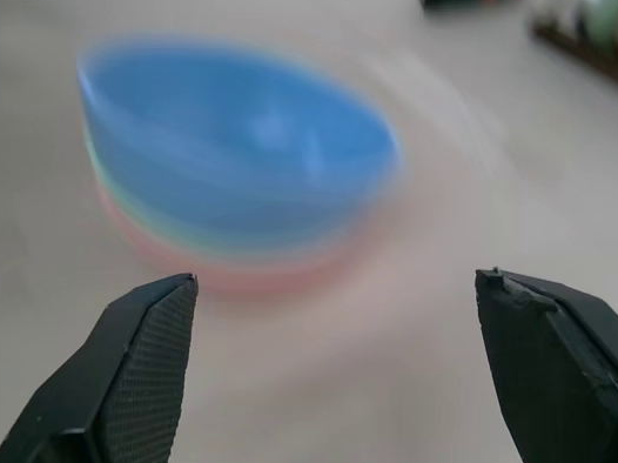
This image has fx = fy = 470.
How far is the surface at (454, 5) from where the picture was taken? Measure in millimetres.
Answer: Somewhere near 485 mm.
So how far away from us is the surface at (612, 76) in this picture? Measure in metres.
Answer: It's roughly 0.464 m from the lens.
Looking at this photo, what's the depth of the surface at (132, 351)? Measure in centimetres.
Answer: That's 6.6 cm.
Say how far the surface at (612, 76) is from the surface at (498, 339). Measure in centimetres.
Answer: My estimate is 48.8 cm.
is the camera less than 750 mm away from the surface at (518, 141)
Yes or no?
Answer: yes
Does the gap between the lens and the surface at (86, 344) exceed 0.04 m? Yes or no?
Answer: yes
